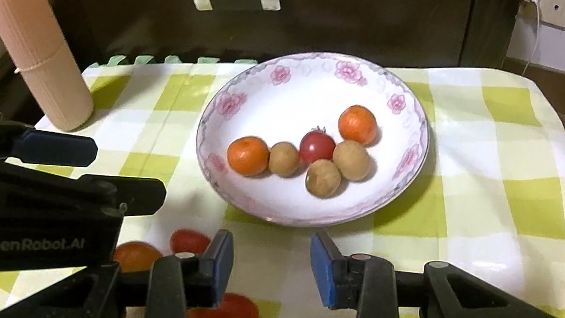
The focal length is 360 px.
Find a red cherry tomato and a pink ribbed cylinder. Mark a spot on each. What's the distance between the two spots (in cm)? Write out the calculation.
Red cherry tomato: pixel (317, 147), depth ≈ 26.7 cm
Pink ribbed cylinder: pixel (37, 49), depth ≈ 27.2 cm
Difference in the image plane ≈ 27.0 cm
Depth difference = 27.2 − 26.7 = 0.5 cm
Distance = √(difference in the image plane² + depth difference²) = √(27.0² + 0.5²) = 27.0 cm
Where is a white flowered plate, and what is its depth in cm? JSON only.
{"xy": [407, 106], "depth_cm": 28.1}
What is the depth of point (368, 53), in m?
0.347
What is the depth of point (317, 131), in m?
0.274
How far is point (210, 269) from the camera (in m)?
0.100
